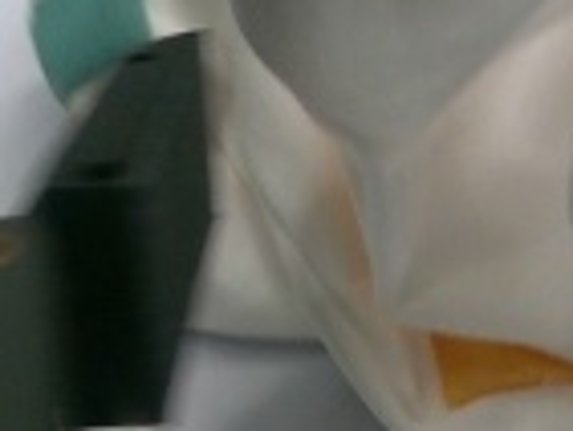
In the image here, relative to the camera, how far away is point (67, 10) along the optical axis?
0.16m

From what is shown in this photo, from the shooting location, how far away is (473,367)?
0.16m

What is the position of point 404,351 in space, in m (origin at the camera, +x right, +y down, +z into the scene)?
(0.021, 0.023, 0.155)

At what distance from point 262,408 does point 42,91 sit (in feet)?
0.28

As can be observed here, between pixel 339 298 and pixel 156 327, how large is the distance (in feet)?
0.24

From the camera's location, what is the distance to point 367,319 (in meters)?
0.15

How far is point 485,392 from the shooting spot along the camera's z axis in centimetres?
15.4

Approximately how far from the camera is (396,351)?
0.508 feet

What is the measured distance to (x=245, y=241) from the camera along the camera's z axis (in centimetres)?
16.1

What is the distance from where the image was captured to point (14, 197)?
177mm

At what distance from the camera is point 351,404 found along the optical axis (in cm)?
16.1

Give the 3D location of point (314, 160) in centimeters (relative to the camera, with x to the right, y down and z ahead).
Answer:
(0.5, -1.0, 15.6)

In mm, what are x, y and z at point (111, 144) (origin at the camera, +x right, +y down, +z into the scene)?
(-16, -7, 85)

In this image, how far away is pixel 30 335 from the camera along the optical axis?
0.07m
